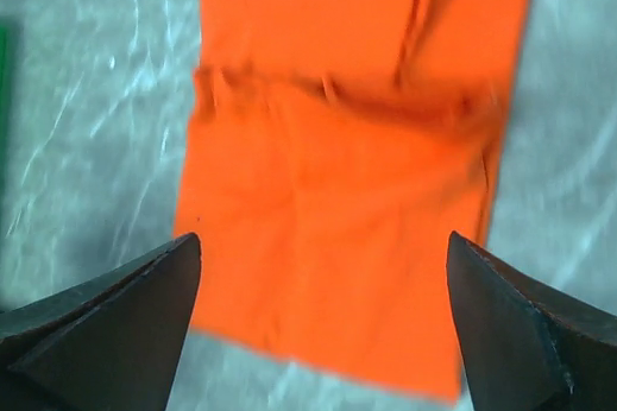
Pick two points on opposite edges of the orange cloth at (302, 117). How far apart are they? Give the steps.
Actual size ~ 21.5 cm
Edge pixels: (196, 98), (499, 153)
Size in pixels = sqrt((499 - 196)**2 + (153 - 98)**2) = 308 px
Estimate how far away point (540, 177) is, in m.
0.271
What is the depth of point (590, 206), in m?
0.262
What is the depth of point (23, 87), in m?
0.442
